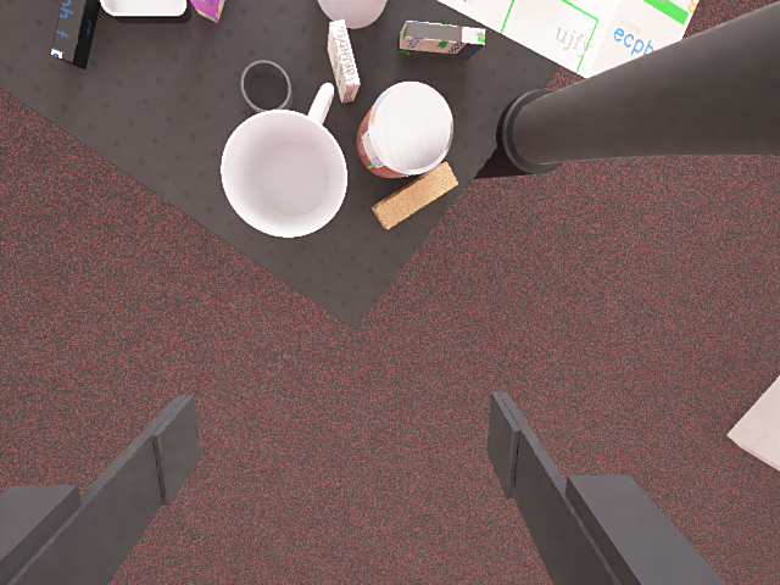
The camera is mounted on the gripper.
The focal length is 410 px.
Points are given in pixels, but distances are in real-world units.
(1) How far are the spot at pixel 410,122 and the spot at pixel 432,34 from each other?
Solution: 113 millimeters
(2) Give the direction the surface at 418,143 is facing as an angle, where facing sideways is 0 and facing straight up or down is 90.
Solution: 90 deg
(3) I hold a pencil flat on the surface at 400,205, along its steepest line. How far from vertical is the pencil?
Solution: 90 deg
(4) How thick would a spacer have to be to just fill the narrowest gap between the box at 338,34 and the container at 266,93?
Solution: 46 millimeters
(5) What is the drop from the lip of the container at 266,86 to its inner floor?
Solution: 36 millimeters
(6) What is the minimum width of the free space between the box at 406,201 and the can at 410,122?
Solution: 10 millimeters
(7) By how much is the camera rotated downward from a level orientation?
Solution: 73 deg
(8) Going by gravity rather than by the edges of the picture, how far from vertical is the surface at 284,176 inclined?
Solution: 90 deg
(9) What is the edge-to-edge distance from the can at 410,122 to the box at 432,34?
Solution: 52 millimeters
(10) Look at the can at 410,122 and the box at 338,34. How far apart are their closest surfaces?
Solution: 20 millimeters
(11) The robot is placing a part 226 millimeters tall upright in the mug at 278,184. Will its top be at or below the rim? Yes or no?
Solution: no
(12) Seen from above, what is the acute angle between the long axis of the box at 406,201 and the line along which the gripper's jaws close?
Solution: 32 deg
